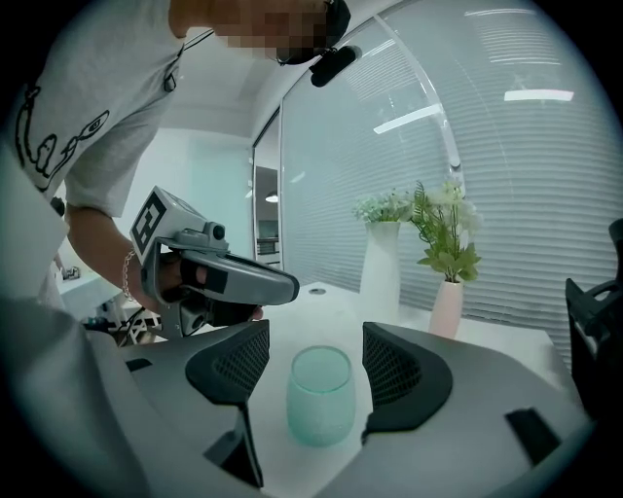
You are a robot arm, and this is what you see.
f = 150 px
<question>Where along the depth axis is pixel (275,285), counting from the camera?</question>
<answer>approximately 11.7 cm</answer>
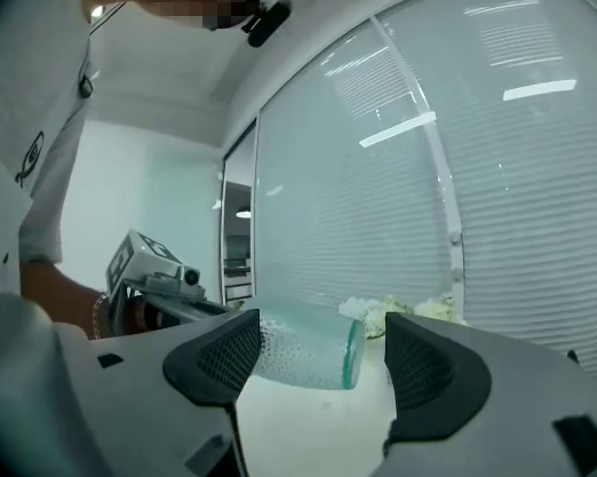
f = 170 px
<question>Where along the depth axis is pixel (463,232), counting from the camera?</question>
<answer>approximately 33.0 cm</answer>
